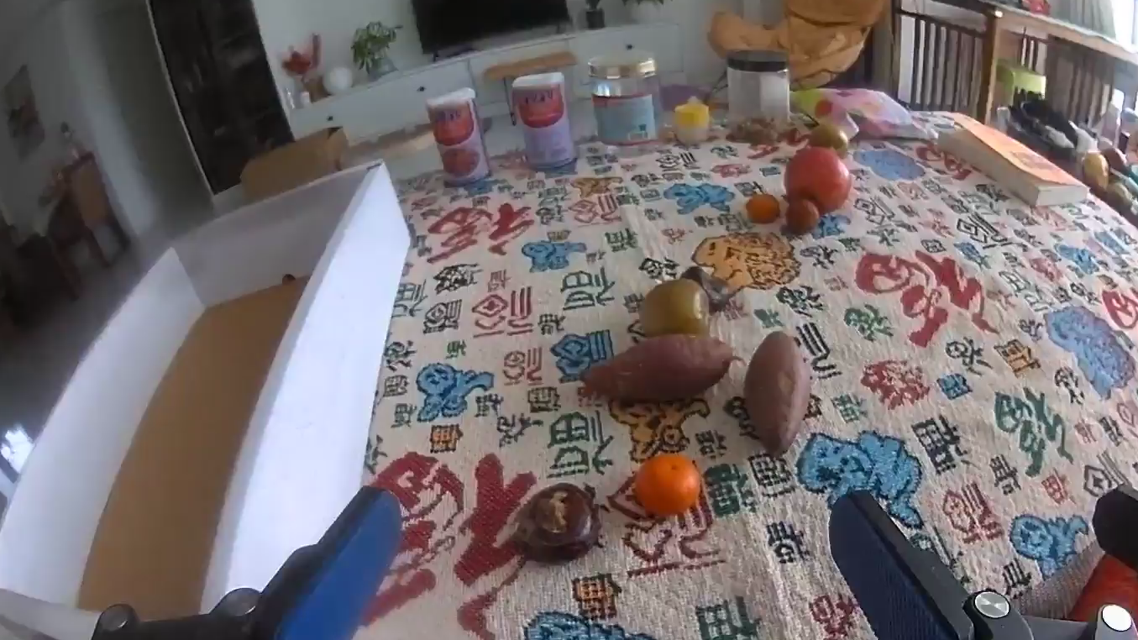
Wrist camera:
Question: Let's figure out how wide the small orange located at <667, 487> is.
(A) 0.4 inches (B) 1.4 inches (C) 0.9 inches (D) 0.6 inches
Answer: B

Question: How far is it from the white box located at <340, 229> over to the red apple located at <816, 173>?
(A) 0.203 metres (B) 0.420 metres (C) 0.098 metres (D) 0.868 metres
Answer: B

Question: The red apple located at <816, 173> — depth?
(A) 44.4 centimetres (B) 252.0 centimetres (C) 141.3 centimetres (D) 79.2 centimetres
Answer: A

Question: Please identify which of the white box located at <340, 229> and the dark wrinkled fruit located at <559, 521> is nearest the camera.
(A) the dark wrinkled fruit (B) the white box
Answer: A

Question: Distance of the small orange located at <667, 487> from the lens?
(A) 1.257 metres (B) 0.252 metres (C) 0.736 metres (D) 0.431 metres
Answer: B

